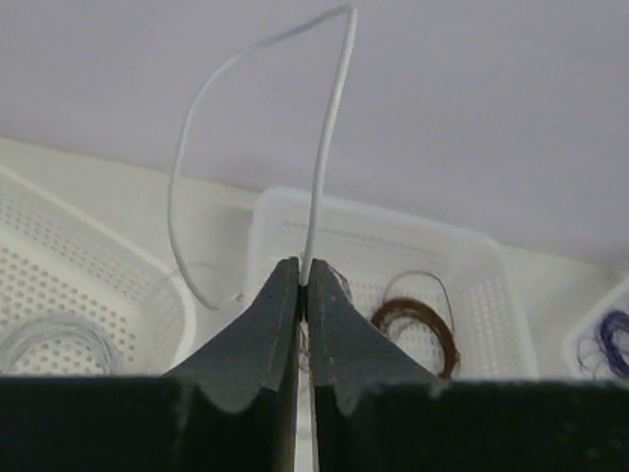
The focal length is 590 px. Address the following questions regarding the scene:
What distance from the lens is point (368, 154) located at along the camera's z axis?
2.407 feet

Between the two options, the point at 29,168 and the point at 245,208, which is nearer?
the point at 29,168

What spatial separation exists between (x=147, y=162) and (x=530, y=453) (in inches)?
29.37

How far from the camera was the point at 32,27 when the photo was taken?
0.553m

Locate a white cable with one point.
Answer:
(328, 131)

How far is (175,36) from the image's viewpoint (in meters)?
0.569

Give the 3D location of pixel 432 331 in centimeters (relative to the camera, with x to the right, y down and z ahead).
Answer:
(15.3, 12.3, 78.2)

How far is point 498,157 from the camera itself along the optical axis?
0.748 m

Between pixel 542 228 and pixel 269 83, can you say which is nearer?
pixel 269 83

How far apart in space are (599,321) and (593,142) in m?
0.327

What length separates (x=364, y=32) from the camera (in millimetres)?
572

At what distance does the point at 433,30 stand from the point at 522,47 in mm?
98

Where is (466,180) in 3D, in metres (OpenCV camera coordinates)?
(0.203, -0.075, 0.788)

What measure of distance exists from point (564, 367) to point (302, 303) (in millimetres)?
704

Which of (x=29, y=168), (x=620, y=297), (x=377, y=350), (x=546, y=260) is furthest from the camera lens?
(x=546, y=260)

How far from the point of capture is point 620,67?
622 mm

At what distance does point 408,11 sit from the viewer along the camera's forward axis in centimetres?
55.2

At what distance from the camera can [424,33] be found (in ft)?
1.885
